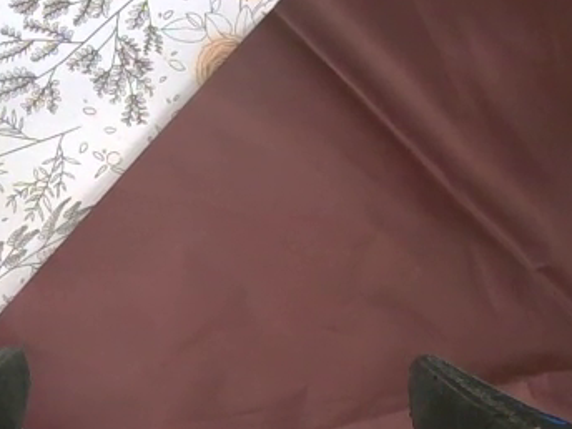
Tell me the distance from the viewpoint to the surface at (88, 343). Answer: approx. 34.7 centimeters
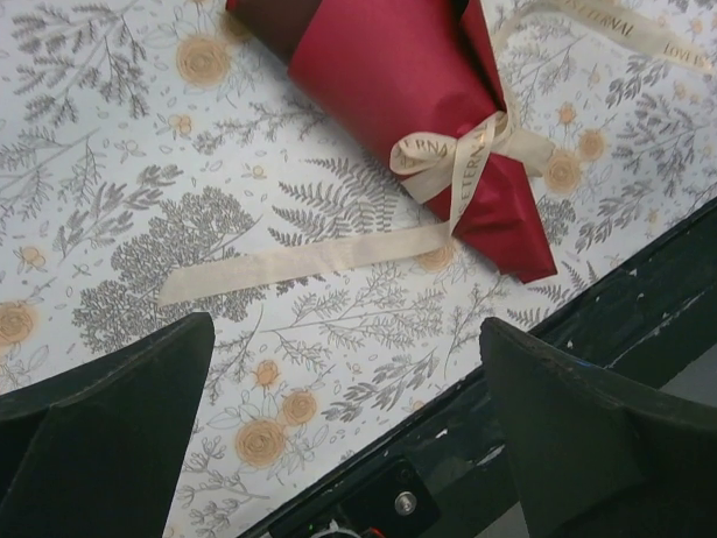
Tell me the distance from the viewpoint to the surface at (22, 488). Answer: approx. 6.3 centimeters
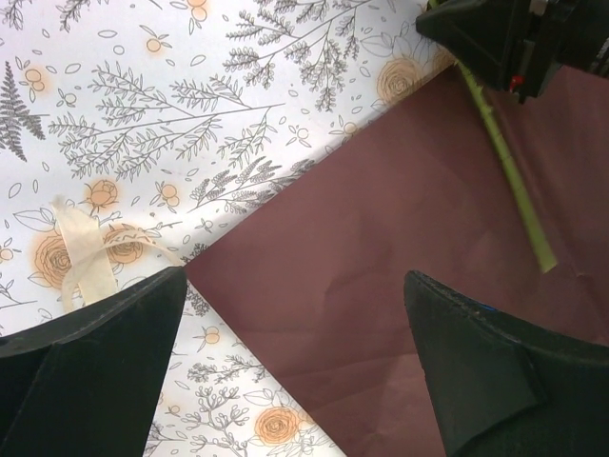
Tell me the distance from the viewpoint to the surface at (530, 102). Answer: approx. 30.4 centimeters
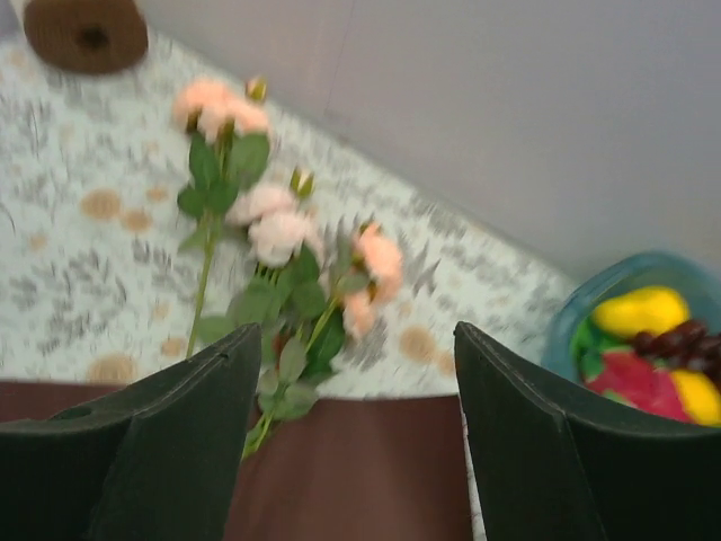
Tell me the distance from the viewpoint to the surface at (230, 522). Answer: approx. 35.3 centimeters
